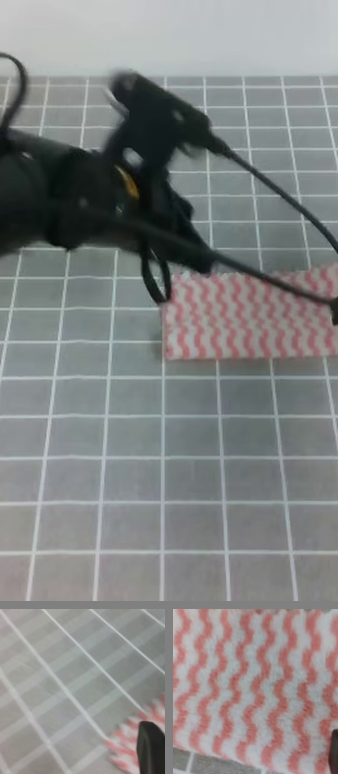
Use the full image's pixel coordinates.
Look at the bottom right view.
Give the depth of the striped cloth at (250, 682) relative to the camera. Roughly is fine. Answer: About 160 mm.
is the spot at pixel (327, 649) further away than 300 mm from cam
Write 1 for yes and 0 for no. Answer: 0
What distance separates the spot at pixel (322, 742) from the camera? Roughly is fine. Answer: About 144 mm.
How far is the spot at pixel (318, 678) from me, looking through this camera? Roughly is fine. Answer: About 155 mm.
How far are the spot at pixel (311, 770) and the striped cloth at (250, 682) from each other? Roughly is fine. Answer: About 67 mm.
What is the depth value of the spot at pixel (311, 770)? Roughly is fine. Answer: About 139 mm.
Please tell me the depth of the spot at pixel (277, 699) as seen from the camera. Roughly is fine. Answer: About 156 mm.
